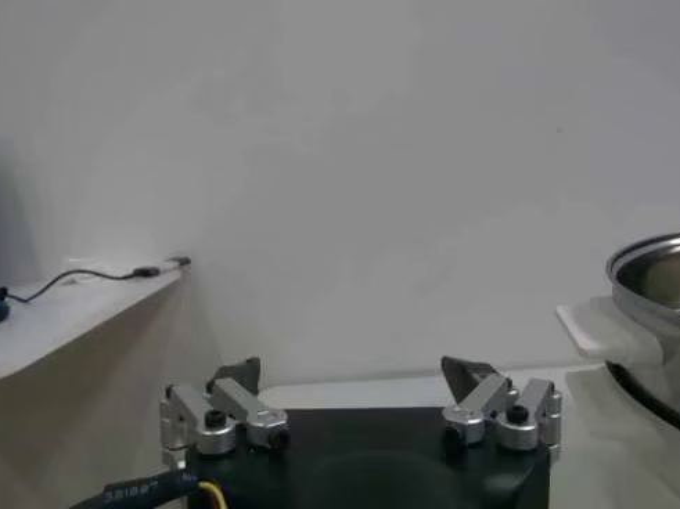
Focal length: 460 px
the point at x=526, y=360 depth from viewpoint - 25.7 in.
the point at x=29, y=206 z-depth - 28.6 in.
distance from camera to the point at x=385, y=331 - 26.5 in.
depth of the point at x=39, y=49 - 26.5 in.
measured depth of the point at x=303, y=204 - 25.8 in.
